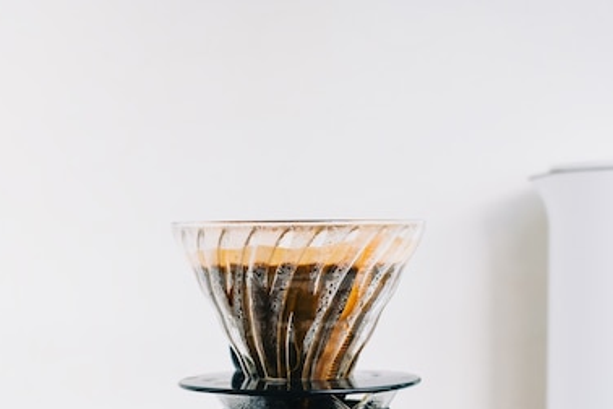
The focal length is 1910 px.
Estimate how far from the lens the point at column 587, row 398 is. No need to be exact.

122 cm

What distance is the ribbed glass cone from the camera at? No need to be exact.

92 cm

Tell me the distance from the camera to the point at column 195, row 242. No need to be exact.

95 cm

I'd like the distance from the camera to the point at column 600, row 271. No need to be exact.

121 cm

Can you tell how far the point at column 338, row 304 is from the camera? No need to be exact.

93 cm

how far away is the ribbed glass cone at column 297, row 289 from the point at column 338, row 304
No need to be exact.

2 cm

